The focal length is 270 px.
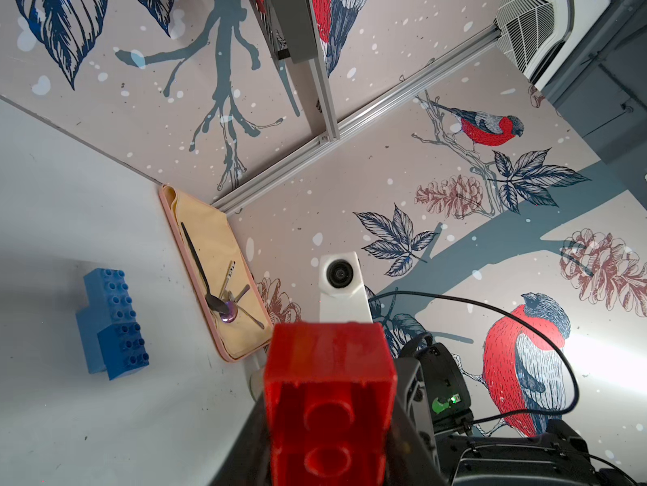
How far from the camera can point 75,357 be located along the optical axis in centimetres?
27.4

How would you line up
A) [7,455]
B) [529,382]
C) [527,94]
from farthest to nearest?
[527,94] → [529,382] → [7,455]

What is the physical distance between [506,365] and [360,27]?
0.780 meters

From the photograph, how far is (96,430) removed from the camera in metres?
0.260

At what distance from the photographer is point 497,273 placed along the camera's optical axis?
67.2cm

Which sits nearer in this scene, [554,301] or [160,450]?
[160,450]

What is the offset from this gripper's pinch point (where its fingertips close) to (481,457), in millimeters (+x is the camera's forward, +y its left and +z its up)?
(184, -161, -154)

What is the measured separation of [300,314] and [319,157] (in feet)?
1.405

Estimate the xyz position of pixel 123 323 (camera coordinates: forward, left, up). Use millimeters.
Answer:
(296, 218, -82)

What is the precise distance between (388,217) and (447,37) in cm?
47.3

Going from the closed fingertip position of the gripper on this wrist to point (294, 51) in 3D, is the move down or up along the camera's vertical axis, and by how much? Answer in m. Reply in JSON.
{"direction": "up", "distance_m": 0.284}

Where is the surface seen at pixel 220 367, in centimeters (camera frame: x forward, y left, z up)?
(48.1, 18.1, -20.4)

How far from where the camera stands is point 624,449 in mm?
572

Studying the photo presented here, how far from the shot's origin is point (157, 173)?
62.5cm

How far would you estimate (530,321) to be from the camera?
2.106ft

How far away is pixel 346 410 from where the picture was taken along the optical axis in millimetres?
68

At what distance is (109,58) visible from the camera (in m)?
0.409

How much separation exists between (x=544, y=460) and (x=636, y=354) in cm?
54.2

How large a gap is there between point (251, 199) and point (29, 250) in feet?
1.877

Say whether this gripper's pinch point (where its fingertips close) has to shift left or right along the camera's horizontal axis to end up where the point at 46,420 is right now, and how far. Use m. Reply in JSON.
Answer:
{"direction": "left", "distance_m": 0.233}

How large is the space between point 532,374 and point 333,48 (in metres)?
0.815

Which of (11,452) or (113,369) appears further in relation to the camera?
(113,369)

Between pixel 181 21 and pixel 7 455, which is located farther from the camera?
pixel 181 21

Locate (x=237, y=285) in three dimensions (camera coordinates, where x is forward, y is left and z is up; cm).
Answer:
(68.4, 21.7, -9.9)

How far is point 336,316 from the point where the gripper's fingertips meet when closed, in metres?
0.085

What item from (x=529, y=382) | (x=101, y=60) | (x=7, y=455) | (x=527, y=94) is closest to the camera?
(x=7, y=455)

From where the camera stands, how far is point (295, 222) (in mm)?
794
